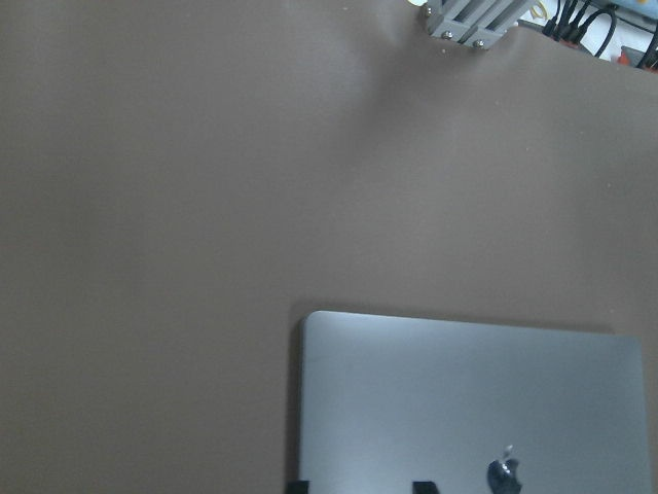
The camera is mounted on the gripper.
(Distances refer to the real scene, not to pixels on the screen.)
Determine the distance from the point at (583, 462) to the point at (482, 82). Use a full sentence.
The straight-line distance between the point at (583, 462) and the point at (482, 82) is 33.3 centimeters.
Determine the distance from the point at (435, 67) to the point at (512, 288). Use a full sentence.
The straight-line distance between the point at (435, 67) and the point at (512, 288) is 20.3 centimeters.
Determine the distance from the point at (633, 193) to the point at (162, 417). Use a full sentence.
The straight-line distance between the point at (633, 193) and the point at (162, 417) is 47.3 centimeters.
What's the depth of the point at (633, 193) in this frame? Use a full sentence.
The estimated depth of the point at (633, 193) from the camera is 47.7 centimeters.
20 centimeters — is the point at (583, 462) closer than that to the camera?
No.
